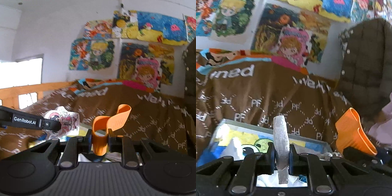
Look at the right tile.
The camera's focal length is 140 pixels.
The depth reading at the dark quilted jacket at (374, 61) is 72.1 centimetres.
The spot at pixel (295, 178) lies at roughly 24.9 centimetres from the camera.
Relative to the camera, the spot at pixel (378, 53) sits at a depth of 70.5 centimetres.
